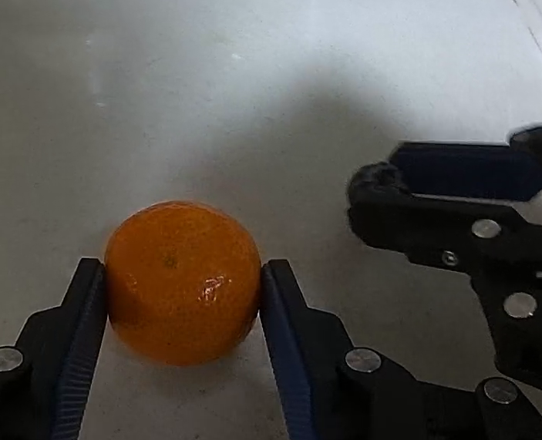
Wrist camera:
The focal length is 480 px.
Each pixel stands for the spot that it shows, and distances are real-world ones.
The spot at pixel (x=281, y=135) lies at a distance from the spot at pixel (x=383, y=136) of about five centimetres.
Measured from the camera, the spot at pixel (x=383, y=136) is twenty-one centimetres away.
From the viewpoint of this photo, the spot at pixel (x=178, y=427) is thirteen centimetres away.
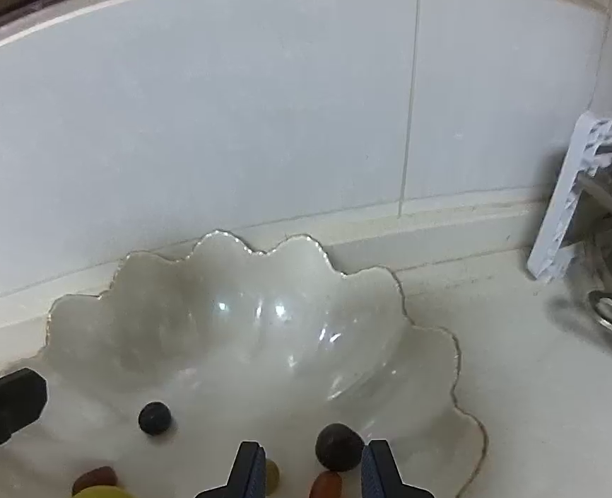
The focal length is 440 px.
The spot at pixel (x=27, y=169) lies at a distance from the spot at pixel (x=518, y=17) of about thirty-five centimetres.
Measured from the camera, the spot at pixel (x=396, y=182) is thirty-four centimetres away.
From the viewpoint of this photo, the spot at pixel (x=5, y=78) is twenty centimetres away.
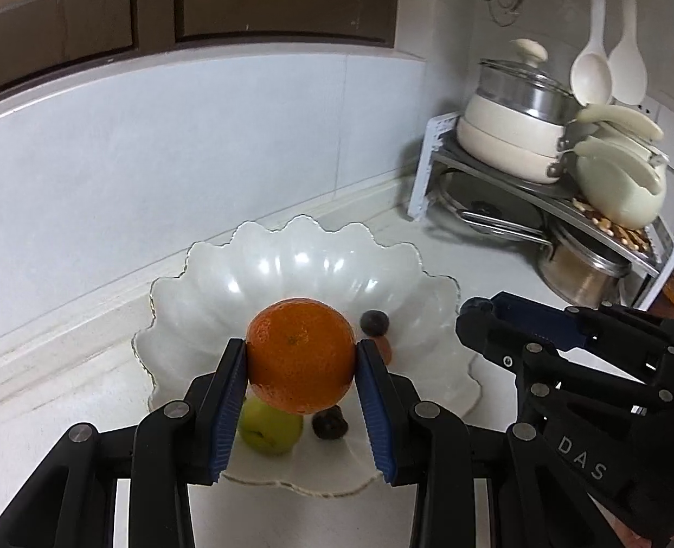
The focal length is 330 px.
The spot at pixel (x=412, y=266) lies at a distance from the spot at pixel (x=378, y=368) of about twenty-five centimetres.
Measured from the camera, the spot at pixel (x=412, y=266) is thirty-four centimetres away.
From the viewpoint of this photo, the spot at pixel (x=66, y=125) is seventeen centimetres away.
